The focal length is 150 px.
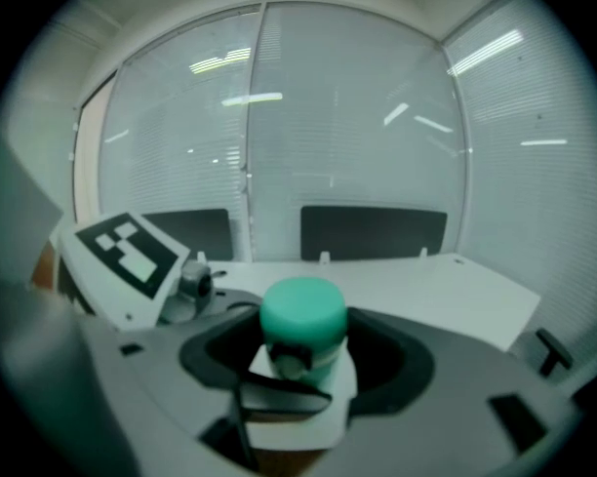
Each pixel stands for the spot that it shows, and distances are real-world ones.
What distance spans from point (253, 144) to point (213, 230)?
410 millimetres

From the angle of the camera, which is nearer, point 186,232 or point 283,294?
point 283,294

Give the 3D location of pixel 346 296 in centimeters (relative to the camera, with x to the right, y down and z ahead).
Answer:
(14.8, 17.8, 42.1)

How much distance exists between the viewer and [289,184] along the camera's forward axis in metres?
0.588

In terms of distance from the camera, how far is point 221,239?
2.010ft

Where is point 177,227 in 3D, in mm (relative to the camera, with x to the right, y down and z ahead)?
(-586, -51, 590)

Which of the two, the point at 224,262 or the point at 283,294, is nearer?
the point at 283,294

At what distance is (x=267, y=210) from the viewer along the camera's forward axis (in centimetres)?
61.3

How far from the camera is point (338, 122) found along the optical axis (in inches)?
20.27

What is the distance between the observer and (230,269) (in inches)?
23.10

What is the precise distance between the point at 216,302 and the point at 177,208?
748 millimetres

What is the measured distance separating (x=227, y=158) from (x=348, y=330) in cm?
70.4

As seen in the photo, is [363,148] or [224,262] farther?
[224,262]

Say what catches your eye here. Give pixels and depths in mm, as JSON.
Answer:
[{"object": "lid", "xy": [302, 308], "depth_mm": 77}]

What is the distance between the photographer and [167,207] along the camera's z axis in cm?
59.5

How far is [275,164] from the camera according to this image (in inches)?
22.22

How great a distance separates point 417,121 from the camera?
1.618 feet

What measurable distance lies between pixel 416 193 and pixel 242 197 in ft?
2.713
